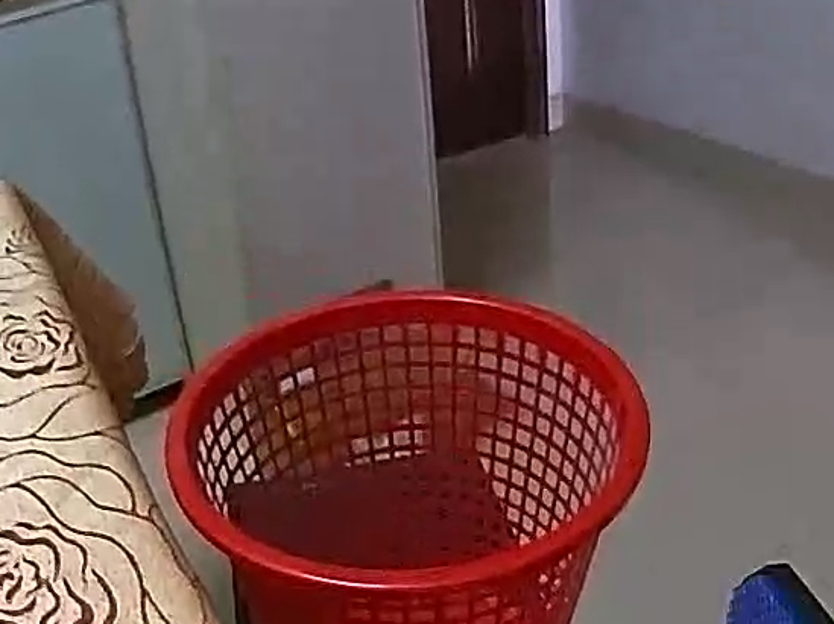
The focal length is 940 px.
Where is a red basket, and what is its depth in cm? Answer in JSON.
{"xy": [407, 475], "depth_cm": 52.0}
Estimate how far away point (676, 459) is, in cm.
135.0
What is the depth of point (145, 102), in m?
1.305
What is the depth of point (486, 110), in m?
2.493
